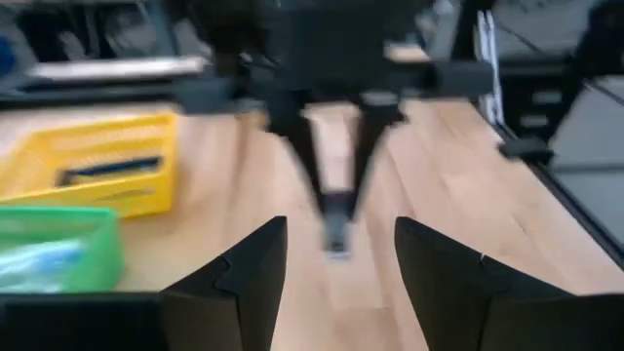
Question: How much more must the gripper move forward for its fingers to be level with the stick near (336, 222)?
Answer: 7.6 cm

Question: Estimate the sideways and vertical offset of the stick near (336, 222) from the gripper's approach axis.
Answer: 0.3 cm right, 3.6 cm down

